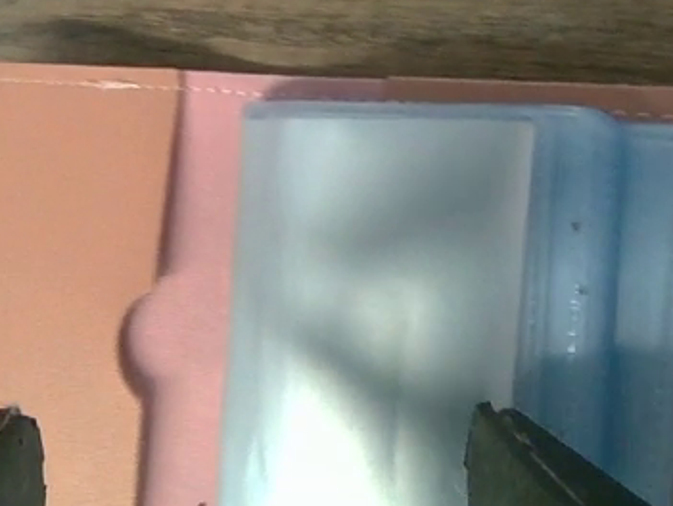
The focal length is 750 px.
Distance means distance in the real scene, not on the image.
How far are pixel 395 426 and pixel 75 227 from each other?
0.08m

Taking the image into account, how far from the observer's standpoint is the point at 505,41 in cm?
11.2

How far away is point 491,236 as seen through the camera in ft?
0.32

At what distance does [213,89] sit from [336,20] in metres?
0.03

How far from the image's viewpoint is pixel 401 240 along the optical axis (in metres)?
0.10

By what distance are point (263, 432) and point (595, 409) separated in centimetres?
4.8

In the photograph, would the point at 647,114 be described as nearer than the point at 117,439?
Yes

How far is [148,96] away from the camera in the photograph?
139mm

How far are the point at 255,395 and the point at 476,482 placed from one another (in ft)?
0.12

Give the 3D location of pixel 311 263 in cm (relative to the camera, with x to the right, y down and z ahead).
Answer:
(-0.4, 0.1, 11.1)

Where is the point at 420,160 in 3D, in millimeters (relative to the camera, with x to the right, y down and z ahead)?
(11, -13, 102)

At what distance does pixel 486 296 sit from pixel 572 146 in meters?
0.02

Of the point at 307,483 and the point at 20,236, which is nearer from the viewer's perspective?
the point at 307,483

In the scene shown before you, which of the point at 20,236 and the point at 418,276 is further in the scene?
the point at 20,236

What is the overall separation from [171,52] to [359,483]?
0.09 metres

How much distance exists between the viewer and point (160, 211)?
0.14 metres

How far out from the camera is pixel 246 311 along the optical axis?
12.0 centimetres

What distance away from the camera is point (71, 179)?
14.5 centimetres

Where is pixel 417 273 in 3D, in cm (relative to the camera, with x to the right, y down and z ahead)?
(1.1, 0.3, 10.3)

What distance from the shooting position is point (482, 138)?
9.8 centimetres

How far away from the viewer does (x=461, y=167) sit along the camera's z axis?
99mm
